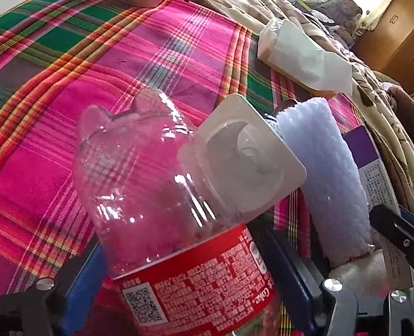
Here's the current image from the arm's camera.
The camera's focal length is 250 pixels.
Query: In the actual world, the red label at column 188, row 254 is how far from the counter at column 0, row 116, in mm?
Result: about 145 millimeters
Query: What depth would a depth sensor at the camera report for the counter at column 0, row 116, in mm?
Result: about 118 millimeters
Query: How far into the scene is point column 325, row 240, counting from the camera, in mm?
Result: about 171 millimeters
Query: More than 34 millimeters between the camera and the red label at column 188, row 254? True or false?
Result: true
Query: Is point column 350, row 149 further back in the scene than point column 33, row 116? True or false?
Result: true
Query: What is the direct line distance between point column 59, row 72 and point column 325, row 240, in mm?
Result: about 239 millimeters
Query: what depth is point column 252, row 9 at
[mm]
Result: about 686 millimeters
